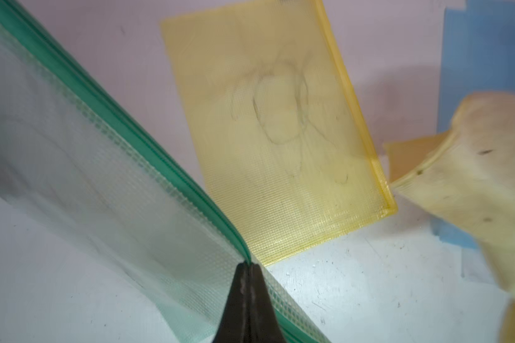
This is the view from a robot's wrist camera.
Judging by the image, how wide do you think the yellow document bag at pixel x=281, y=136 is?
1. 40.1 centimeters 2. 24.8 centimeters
2
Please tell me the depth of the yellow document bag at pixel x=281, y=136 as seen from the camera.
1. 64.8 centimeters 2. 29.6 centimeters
2
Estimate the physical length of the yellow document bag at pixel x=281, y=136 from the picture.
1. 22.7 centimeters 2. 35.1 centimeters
2
